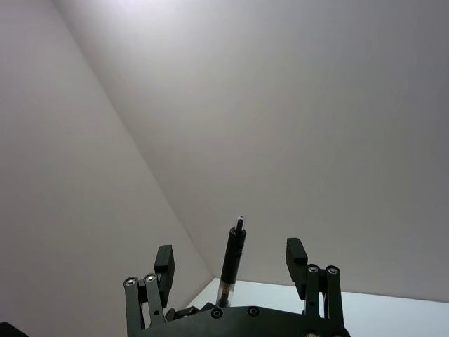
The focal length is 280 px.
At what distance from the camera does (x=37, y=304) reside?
0.635 m

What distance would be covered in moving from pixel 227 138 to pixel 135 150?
1.154 feet

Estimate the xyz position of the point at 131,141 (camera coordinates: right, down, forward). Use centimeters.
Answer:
(-28.8, -8.8, 86.9)

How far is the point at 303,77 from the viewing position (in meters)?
0.498

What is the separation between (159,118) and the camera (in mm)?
784

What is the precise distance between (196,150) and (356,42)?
45.2cm

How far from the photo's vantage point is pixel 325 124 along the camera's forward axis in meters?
0.512

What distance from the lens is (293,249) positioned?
0.546 feet

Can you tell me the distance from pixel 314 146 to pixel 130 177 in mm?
557

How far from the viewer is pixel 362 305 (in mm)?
603

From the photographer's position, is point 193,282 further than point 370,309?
Yes

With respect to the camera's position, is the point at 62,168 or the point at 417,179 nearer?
the point at 417,179

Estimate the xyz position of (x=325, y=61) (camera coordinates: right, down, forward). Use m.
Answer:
(0.172, -0.181, 0.463)

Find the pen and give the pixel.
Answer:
(231, 265)

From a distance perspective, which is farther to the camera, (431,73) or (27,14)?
(27,14)

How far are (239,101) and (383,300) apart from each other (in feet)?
1.749

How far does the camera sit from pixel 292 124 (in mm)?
554

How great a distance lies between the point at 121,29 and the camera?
2.316 feet
